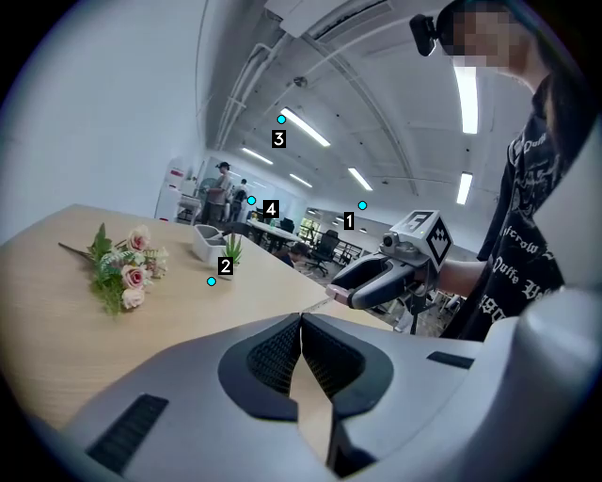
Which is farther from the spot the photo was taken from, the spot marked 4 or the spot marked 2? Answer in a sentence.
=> The spot marked 4 lies farther out.
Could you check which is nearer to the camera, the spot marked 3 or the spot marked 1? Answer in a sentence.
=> The spot marked 3 is closest.
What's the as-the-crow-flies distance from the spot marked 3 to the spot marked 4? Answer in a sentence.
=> It comes to 2.74 meters.
